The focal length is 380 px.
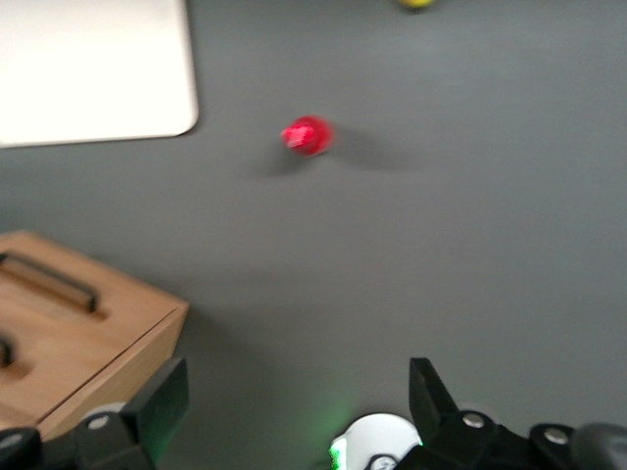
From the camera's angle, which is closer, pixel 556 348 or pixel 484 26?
pixel 484 26

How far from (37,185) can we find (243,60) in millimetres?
432

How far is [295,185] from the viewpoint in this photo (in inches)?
24.53

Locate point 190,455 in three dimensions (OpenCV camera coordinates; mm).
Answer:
(-262, 453, 769)

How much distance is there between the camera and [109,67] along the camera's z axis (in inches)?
23.85

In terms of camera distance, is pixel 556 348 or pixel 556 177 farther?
pixel 556 348

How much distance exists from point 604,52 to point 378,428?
2.294ft

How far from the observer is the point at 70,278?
2.054ft

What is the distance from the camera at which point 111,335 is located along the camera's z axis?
55.1 cm

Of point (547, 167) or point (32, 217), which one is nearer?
point (547, 167)

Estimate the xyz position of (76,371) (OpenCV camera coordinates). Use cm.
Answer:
(-30.3, 17.1, 46.9)

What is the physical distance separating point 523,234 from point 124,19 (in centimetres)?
72.1

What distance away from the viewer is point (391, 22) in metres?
0.55

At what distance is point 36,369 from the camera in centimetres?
45.0

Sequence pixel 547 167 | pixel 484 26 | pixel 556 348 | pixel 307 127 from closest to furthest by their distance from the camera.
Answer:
pixel 307 127, pixel 484 26, pixel 547 167, pixel 556 348

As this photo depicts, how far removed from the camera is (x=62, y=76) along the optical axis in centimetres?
61.5

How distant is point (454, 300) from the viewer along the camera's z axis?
644 mm

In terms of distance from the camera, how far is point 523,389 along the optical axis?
67.1 centimetres

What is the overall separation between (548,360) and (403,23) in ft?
2.00

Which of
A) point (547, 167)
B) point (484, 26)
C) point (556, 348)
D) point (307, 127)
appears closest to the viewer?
point (307, 127)

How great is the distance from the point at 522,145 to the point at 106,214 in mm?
704

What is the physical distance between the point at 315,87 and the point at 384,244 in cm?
27.4

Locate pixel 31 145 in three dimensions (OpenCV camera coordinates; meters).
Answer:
(-0.496, -0.157, 0.648)
